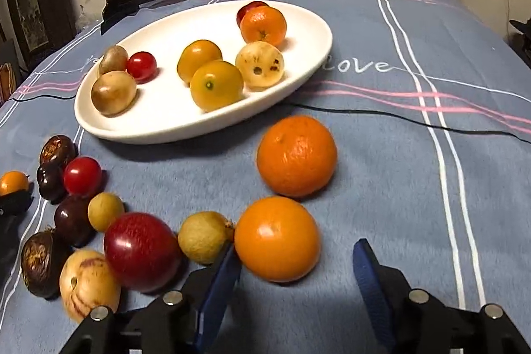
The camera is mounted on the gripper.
What's the distance from my viewpoint to the red tomato located at x=142, y=64? Round it.
Estimated at 8 in.
How far away does the white plate located at x=164, y=113 sit from the point where this was shot? Round it.
Estimated at 8 in.
So how far away from us is the smooth orange located at x=277, y=234 in this picture? Round it.
The camera is 4 in from the smooth orange located at x=277, y=234.
Estimate the distance between the camera and the black stand located at x=120, y=5. Round it.
It's 16 in away.
